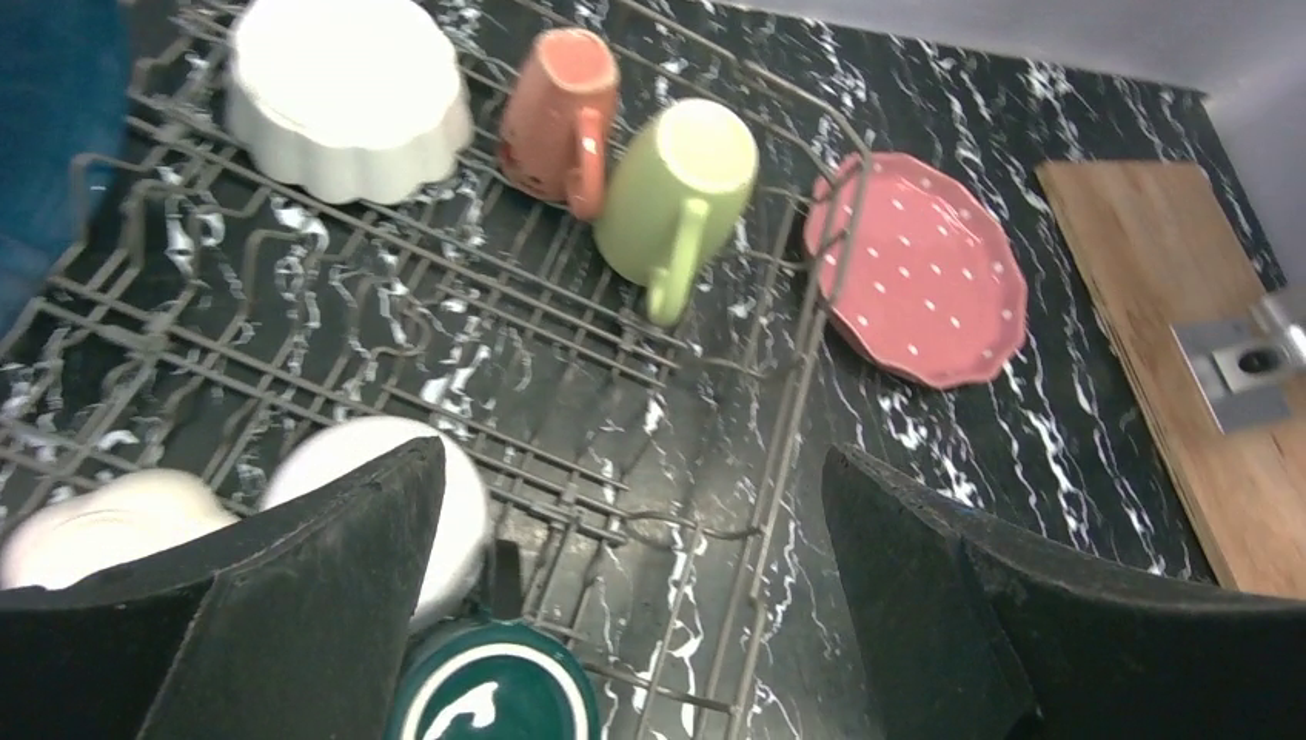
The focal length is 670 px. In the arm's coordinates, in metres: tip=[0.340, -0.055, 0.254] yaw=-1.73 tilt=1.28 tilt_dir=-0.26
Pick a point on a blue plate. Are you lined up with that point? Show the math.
Blue plate: at (65, 57)
Where the gripper would land if it went straight down: (510, 558)
Offset right in the picture ≈ -0.231 m
Offset up in the picture ≈ 0.218 m
Picture right, in the arm's axes = (cos(yaw), sin(yaw)) = (cos(-1.73), sin(-1.73)) = (-0.159, -0.987)
Picture up, in the arm's axes = (-sin(yaw), cos(yaw)) = (0.987, -0.159)
Move = offset right * picture right + offset up * picture up = -0.231 * (-0.159, -0.987) + 0.218 * (0.987, -0.159) = (0.252, 0.193) m
New position = tip + move = (0.340, -0.055) + (0.252, 0.193) = (0.592, 0.138) m
Distance to move = sqrt(0.252^2 + 0.193^2) = 0.317 m
Lined up (within 0.02 m)? 0.317 >= 0.02, so no
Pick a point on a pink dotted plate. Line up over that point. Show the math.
Pink dotted plate: at (927, 307)
Where the gripper would land if it went straight down: (510, 558)
Offset right in the picture ≈ 0.305 m
Offset up in the picture ≈ 0.201 m
Picture right, in the arm's axes = (cos(yaw), sin(yaw)) = (cos(-1.73), sin(-1.73)) = (-0.159, -0.987)
Picture up, in the arm's axes = (-sin(yaw), cos(yaw)) = (0.987, -0.159)
Move = offset right * picture right + offset up * picture up = 0.305 * (-0.159, -0.987) + 0.201 * (0.987, -0.159) = (0.150, -0.333) m
New position = tip + move = (0.340, -0.055) + (0.150, -0.333) = (0.490, -0.388) m
Distance to move = sqrt(0.150^2 + (-0.333)^2) = 0.365 m
Lined up to begin with (within 0.02 m)? 0.365 >= 0.02, so no
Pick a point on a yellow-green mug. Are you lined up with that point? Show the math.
Yellow-green mug: at (687, 170)
Where the gripper would land if it went straight down: (510, 558)
Offset right in the picture ≈ 0.068 m
Offset up in the picture ≈ 0.191 m
Picture right, in the arm's axes = (cos(yaw), sin(yaw)) = (cos(-1.73), sin(-1.73)) = (-0.159, -0.987)
Picture up, in the arm's axes = (-sin(yaw), cos(yaw)) = (0.987, -0.159)
Move = offset right * picture right + offset up * picture up = 0.068 * (-0.159, -0.987) + 0.191 * (0.987, -0.159) = (0.178, -0.097) m
New position = tip + move = (0.340, -0.055) + (0.178, -0.097) = (0.518, -0.152) m
Distance to move = sqrt(0.178^2 + (-0.097)^2) = 0.203 m
Lined up (within 0.02 m)? 0.203 >= 0.02, so no
